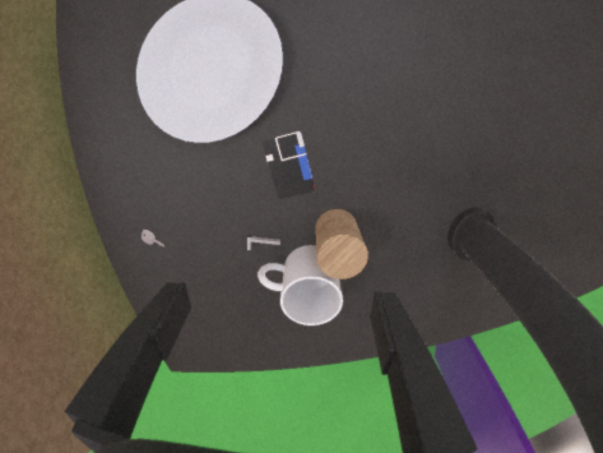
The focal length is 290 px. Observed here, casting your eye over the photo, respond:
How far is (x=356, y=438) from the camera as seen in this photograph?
83.32 inches

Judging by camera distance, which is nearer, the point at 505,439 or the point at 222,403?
the point at 505,439

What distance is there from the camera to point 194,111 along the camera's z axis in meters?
0.36

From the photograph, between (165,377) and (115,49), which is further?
(165,377)

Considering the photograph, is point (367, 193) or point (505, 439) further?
point (505, 439)

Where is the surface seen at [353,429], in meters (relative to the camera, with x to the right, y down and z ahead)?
(0.414, 1.715, 2.039)

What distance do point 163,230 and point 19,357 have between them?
1.230 ft

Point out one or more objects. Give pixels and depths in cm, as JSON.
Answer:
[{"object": "plate", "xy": [209, 68], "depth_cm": 34.0}, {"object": "mug", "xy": [305, 294], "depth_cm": 45.8}, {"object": "card", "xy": [288, 165], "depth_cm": 39.5}, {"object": "hex key", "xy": [260, 240], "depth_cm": 43.3}, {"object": "cylinder", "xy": [339, 245], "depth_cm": 34.4}]

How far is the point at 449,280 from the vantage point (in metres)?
0.47

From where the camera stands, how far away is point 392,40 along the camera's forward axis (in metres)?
0.32

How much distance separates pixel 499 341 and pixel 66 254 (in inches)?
92.46

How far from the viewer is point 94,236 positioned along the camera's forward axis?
591mm

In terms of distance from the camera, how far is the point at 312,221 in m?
0.43

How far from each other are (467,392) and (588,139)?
130.7 cm

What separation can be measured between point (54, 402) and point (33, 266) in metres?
0.26

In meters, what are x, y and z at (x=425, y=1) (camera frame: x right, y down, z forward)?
(0.164, -0.311, 0.295)

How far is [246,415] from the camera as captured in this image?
1.95 metres

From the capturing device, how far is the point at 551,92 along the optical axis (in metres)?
0.33
